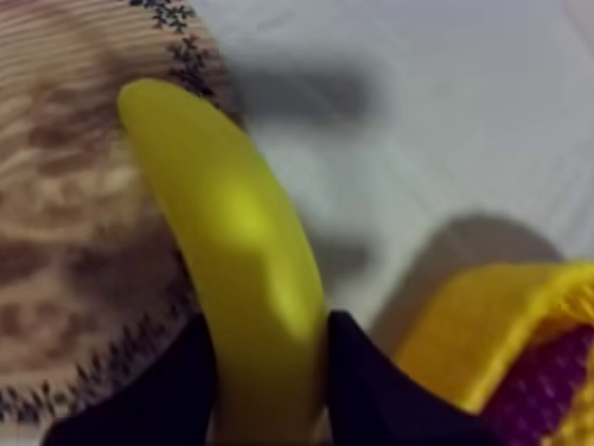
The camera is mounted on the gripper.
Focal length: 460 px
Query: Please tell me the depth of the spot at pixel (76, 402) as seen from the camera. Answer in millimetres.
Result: approx. 217 millimetres
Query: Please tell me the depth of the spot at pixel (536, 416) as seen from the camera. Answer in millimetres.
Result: approx. 243 millimetres
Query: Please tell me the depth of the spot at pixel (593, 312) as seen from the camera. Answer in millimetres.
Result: approx. 243 millimetres
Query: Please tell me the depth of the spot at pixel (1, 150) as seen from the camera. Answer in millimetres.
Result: approx. 211 millimetres
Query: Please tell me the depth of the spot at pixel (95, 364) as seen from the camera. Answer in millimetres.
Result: approx. 221 millimetres
